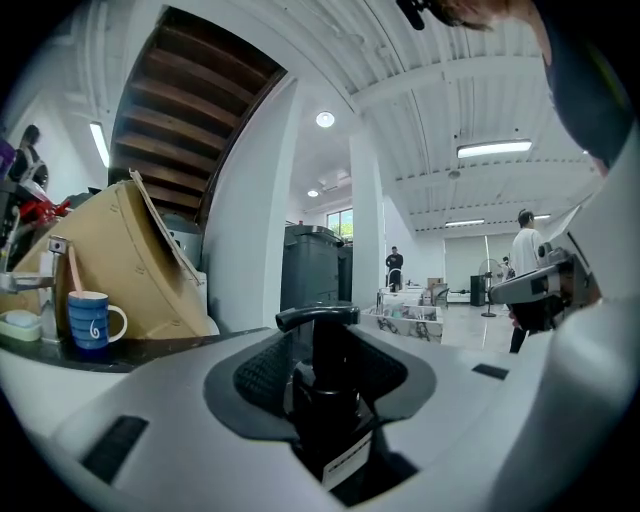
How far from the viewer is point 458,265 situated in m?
3.99

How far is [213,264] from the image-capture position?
3.982 feet

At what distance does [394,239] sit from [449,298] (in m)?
2.91

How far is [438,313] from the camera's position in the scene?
0.69 meters

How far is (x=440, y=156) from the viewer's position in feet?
5.72

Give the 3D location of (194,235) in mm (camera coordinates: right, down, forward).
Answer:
(-1014, -162, 1012)

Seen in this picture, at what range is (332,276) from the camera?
1102mm

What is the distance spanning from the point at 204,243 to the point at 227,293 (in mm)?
1232

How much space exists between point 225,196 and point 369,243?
1.43 meters

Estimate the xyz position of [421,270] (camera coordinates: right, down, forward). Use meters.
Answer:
(3.651, 0.541, 4.791)

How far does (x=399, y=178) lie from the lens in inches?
98.85

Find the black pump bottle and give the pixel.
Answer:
[324,398]

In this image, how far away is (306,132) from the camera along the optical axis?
136.33 inches

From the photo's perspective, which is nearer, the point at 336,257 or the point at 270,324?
the point at 270,324

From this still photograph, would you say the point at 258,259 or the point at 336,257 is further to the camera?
the point at 336,257

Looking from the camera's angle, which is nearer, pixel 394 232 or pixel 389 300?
pixel 389 300

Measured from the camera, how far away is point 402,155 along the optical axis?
193.6 centimetres

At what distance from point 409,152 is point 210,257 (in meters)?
3.00
